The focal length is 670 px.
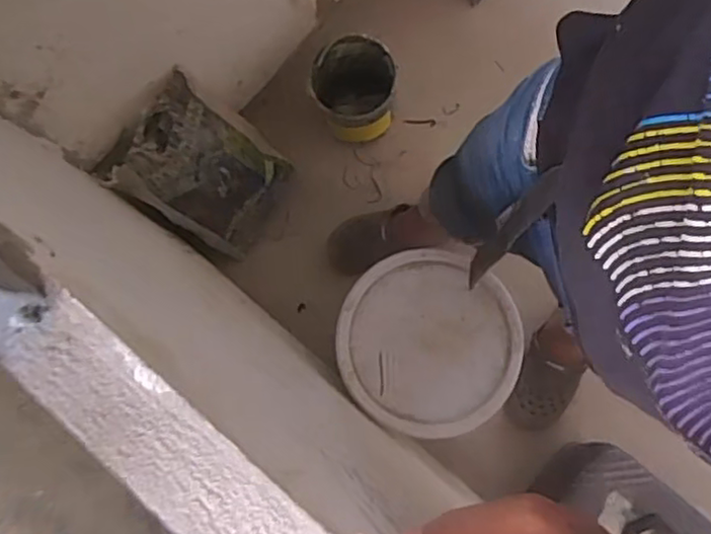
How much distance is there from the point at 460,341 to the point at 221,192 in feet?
1.777

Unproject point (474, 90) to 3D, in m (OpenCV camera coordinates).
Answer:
(0.255, -0.377, 1.415)

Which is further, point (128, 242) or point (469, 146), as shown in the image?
point (128, 242)

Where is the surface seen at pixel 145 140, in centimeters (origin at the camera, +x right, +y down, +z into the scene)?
(-34.7, -21.0, 112.9)

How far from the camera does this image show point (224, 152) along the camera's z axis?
49.77 inches

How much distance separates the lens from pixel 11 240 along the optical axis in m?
0.450

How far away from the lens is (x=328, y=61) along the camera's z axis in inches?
52.64

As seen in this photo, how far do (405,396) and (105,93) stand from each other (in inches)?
25.94

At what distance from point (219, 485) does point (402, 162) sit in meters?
1.103

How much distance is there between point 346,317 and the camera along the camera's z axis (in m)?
1.089

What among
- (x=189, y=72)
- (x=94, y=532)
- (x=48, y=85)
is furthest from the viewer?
(x=189, y=72)

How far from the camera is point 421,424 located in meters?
1.053

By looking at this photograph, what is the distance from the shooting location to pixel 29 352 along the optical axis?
428 millimetres

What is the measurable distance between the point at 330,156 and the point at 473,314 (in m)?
0.527

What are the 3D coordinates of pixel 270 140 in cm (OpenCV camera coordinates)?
(-17.6, -26.6, 141.3)

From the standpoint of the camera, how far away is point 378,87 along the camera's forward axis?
139.5 centimetres

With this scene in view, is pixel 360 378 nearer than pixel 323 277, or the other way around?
pixel 360 378

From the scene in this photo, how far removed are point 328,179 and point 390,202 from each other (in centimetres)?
14.0

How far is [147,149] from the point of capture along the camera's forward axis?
1.121 meters

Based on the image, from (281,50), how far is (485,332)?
76.1 cm

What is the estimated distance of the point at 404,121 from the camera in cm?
141.4

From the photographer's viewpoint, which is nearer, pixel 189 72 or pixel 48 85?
pixel 48 85

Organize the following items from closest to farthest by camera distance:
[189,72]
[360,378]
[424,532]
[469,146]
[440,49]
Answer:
[424,532] → [469,146] → [360,378] → [189,72] → [440,49]
